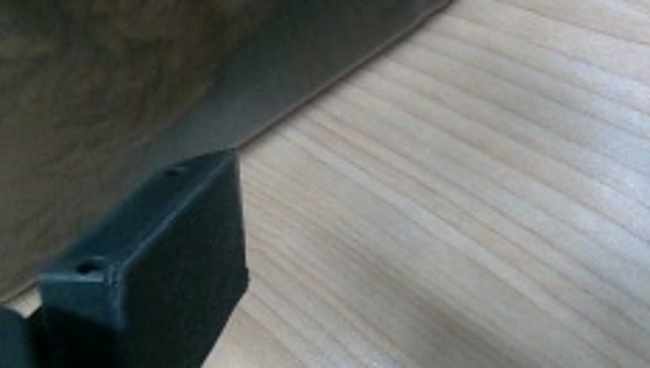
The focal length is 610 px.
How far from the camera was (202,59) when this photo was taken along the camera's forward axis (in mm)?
144

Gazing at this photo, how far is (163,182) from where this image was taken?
9.0cm

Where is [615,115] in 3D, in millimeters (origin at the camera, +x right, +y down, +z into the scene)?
(69, -16, 136)

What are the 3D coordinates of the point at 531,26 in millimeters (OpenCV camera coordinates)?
(56, -43, 157)

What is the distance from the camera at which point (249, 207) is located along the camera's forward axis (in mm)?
166

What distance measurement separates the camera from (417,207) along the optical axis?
146 millimetres

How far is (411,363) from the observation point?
5.15 inches

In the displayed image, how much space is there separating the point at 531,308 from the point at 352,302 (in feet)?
0.134

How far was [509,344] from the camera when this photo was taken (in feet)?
0.408

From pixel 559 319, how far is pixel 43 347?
0.311ft

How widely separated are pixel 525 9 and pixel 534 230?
65 mm

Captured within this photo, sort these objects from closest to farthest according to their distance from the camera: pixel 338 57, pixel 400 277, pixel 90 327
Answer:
pixel 90 327
pixel 400 277
pixel 338 57

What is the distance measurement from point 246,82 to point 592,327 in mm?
99

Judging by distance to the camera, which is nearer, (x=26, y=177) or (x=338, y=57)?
(x=26, y=177)

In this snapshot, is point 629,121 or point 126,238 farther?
point 629,121

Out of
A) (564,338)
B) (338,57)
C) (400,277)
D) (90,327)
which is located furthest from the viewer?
(338,57)

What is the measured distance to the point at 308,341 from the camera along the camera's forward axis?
0.467ft

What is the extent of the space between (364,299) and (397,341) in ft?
0.042

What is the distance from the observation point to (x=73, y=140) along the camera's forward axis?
5.59 inches

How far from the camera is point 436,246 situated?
0.459 ft

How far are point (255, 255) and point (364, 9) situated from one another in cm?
6.9

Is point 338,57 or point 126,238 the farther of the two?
point 338,57

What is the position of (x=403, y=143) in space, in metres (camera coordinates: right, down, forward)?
(0.021, -0.010, 0.156)
